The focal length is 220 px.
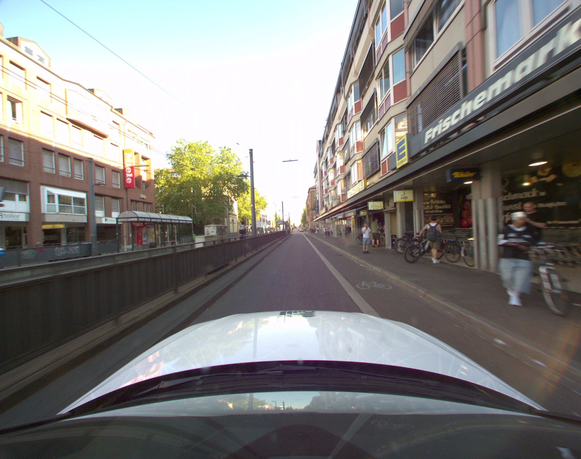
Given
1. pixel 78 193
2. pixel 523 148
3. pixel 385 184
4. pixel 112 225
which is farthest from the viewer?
pixel 112 225

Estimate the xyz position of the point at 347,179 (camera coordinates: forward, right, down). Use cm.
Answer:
(2128, 519, -474)

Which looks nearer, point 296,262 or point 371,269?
point 371,269

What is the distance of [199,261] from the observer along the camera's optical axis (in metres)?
5.50

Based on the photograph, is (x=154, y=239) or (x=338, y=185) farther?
(x=338, y=185)

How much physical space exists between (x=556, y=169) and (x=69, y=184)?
33763mm

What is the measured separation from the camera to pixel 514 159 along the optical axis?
6.02 meters

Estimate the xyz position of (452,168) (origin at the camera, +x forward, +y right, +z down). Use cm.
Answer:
(612, 444, -165)

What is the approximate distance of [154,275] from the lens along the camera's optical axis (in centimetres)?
372

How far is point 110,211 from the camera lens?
26205 mm

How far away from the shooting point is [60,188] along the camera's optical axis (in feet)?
68.4

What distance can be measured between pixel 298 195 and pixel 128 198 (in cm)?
3233

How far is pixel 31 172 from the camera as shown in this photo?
18.3 metres

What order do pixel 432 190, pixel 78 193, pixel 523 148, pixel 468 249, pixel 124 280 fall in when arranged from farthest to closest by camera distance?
pixel 78 193 → pixel 432 190 → pixel 468 249 → pixel 523 148 → pixel 124 280

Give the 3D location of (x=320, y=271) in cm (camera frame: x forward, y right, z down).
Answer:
(765, 93, 149)

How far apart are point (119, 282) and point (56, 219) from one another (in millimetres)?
25500

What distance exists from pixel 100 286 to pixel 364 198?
13.3 m

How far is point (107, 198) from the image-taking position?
85.1 feet

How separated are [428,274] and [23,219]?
93.5 ft

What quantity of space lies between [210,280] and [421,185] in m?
10.8

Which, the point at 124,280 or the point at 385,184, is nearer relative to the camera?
the point at 124,280

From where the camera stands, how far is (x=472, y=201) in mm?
6451

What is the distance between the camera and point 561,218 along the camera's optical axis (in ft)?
22.3
